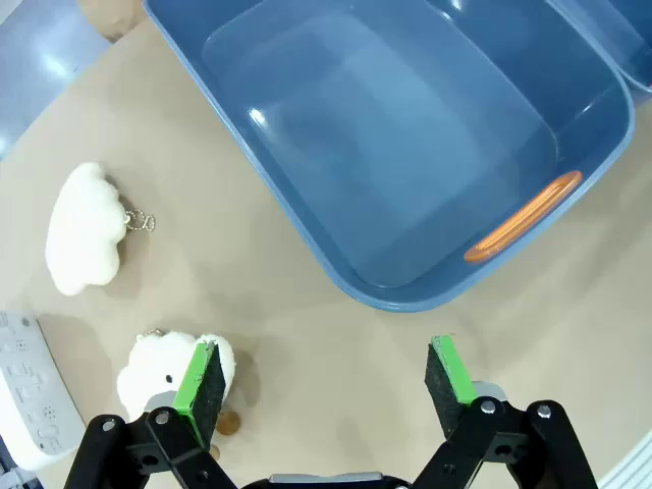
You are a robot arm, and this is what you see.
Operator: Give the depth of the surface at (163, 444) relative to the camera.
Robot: The depth is 8 centimeters.
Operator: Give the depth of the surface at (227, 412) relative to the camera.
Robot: The depth is 23 centimeters.
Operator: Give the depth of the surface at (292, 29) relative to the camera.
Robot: The depth is 27 centimeters.
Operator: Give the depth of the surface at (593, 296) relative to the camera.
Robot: The depth is 22 centimeters.
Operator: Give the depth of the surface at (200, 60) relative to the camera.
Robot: The depth is 27 centimeters.
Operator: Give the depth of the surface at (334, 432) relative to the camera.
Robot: The depth is 24 centimeters.
